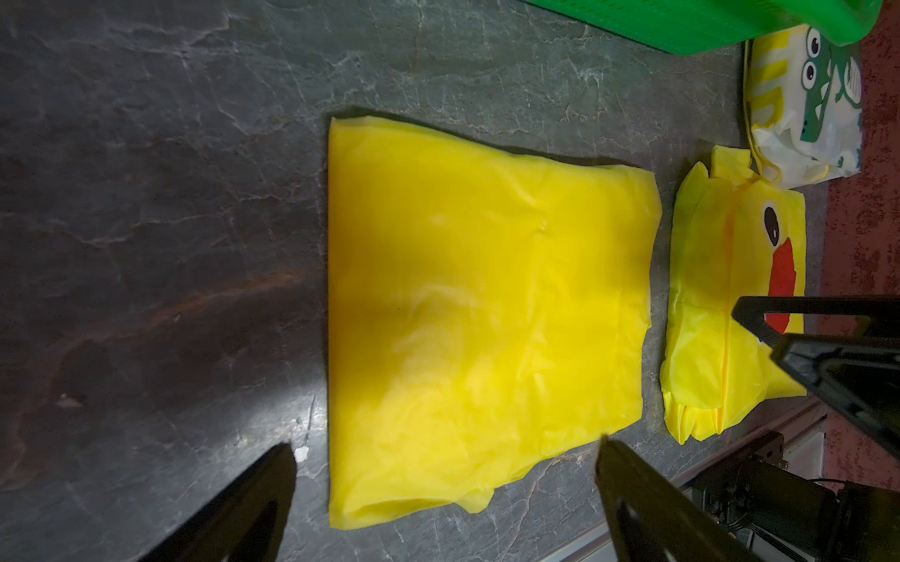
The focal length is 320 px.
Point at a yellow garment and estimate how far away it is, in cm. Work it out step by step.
Pixel: (489, 250)
Edges: (494, 149), (494, 488)
Size in the image = 488 - 149 = 339 px
Real size ~ 17.8 cm
Depth = focal length * real size / size in the image = 320 * 17.8 / 339 = 16.8 cm
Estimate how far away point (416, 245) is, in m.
0.155
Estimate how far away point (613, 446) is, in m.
0.088
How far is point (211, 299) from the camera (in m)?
0.126
